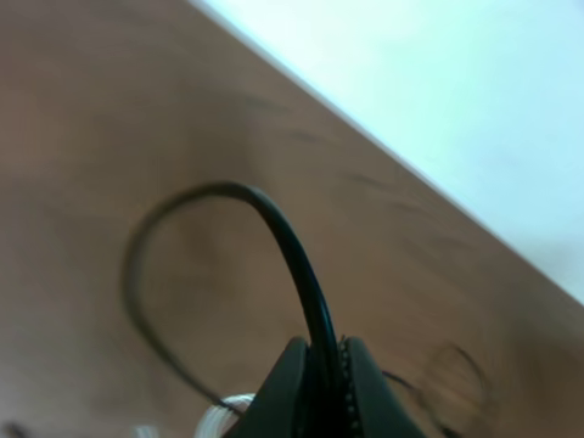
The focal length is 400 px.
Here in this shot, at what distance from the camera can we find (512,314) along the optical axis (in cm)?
71.5

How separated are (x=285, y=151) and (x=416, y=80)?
215mm

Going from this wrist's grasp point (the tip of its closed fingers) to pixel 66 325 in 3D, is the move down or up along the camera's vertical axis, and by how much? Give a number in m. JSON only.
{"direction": "down", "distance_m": 0.069}

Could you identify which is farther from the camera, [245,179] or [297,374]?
[245,179]

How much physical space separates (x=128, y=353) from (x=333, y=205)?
1.079 ft

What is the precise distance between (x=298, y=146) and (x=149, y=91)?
211mm

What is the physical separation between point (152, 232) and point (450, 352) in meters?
0.484

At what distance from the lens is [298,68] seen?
62.1 cm

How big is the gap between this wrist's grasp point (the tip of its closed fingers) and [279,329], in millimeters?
415

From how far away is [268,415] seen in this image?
6.2 cm

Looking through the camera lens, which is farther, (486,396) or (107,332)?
(486,396)

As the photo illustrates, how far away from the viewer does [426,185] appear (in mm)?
700

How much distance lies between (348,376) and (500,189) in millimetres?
685

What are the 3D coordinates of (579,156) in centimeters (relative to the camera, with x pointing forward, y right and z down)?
(54.6, 42.6, -9.3)

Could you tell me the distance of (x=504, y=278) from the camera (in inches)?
28.86

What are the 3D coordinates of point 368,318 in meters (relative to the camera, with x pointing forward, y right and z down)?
(0.562, 0.110, 0.143)

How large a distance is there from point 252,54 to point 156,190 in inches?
10.49

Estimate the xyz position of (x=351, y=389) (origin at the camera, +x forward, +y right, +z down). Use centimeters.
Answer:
(7.1, 1.1, 3.1)

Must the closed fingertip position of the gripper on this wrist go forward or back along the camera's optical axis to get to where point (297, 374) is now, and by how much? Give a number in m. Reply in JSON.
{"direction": "back", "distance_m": 0.020}

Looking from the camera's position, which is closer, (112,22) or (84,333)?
(84,333)

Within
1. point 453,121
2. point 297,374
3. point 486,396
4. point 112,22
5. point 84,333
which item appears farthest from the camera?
point 486,396

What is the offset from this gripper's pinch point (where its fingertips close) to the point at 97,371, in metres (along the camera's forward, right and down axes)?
(0.305, -0.195, 0.115)

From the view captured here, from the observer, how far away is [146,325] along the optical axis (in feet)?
1.411

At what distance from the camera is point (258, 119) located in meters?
0.570

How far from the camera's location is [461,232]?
27.92 inches

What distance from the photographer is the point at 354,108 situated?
0.642 m

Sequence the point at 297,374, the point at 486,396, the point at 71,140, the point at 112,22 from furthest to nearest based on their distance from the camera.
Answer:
1. the point at 486,396
2. the point at 112,22
3. the point at 71,140
4. the point at 297,374
